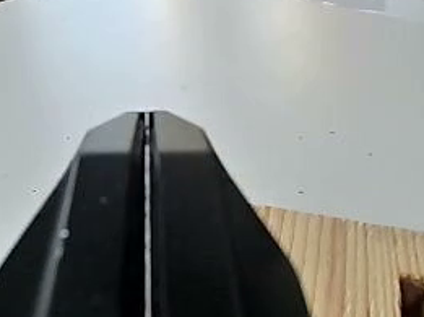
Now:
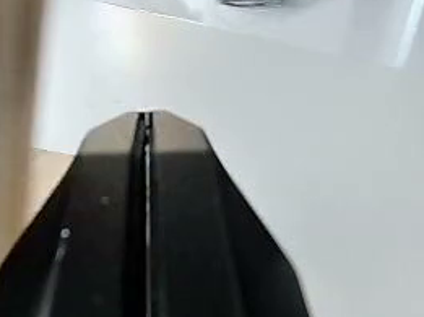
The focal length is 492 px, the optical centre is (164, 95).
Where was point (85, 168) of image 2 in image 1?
on the gripper
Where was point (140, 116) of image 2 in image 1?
on the gripper
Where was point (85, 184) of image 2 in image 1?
on the gripper
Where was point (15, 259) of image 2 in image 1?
on the gripper
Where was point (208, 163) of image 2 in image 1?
on the gripper
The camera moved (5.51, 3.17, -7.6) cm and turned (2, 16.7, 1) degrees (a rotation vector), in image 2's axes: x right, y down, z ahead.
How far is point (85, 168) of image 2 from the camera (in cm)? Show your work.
In image 1: it moves with the camera, so can't triangulate
Estimated depth ≈ 7.7 cm
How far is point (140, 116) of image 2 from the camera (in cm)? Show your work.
In image 1: it moves with the camera, so can't triangulate
Estimated depth ≈ 9.6 cm
